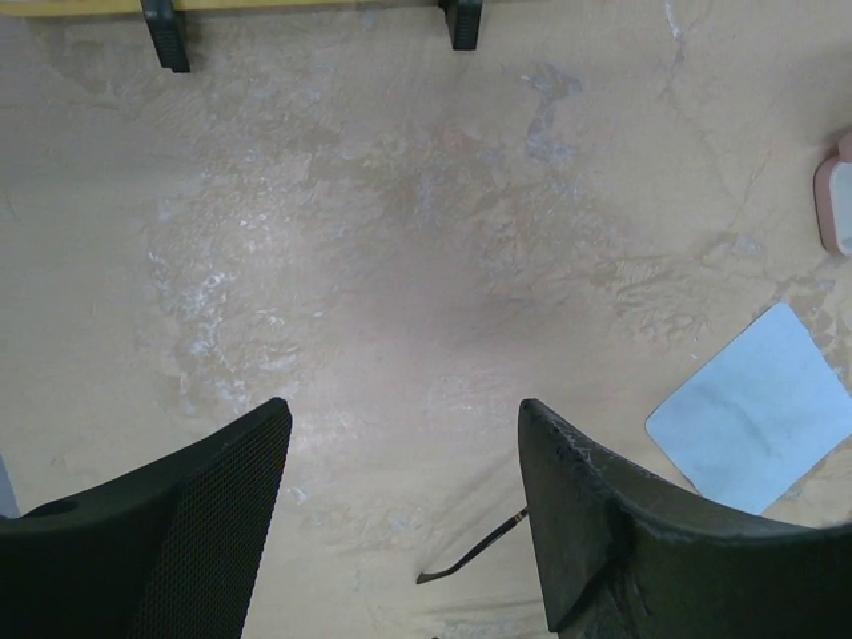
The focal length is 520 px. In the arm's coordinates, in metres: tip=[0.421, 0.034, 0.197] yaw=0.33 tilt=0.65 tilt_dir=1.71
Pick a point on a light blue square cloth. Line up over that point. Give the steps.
Light blue square cloth: pixel (764, 412)
Going straight down, the gripper lands at: (374, 308)
Offset right in the picture ≈ 0.293 m
Offset up in the picture ≈ -0.087 m
Picture right, in the arm's axes = (cos(yaw), sin(yaw)) = (cos(0.33), sin(0.33)) = (0.946, 0.324)
Picture up, in the arm's axes = (-sin(yaw), cos(yaw)) = (-0.324, 0.946)
Move = offset right × picture right + offset up × picture up = 0.293 × (0.946, 0.324) + (-0.087) × (-0.324, 0.946) = (0.305, 0.013) m
Goal = tip + move = (0.421, 0.034) + (0.305, 0.013) = (0.726, 0.047) m
Length of the move = √(0.305² + 0.013²) = 0.305 m
Lined up before moving (within 0.02 m)? 0.305 ≥ 0.02, so no
